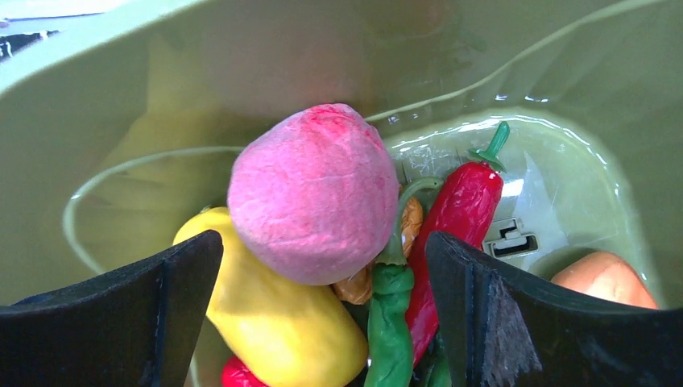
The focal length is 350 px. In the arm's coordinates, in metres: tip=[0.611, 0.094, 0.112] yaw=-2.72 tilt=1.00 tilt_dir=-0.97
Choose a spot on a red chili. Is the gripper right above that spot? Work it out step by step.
Red chili: pixel (468, 197)
Where the gripper would land: (322, 237)
Offset right in the image ~ 0.063 m
Offset up in the image ~ 0.018 m
Image right, in the arm's axes = (cos(yaw), sin(yaw)) = (cos(-2.72), sin(-2.72)) = (-0.912, -0.409)
Image up, in the arm's axes = (-sin(yaw), cos(yaw)) = (0.409, -0.912)
Move = offset right * image right + offset up * image up = 0.063 * (-0.912, -0.409) + 0.018 * (0.409, -0.912) = (-0.050, -0.042) m
New position = tip + move = (0.611, 0.094) + (-0.050, -0.042) = (0.561, 0.052) m
Length of the move = sqrt((-0.050)**2 + (-0.042)**2) = 0.065 m
Lined up (within 0.02 m)? 0.065 >= 0.02, so no
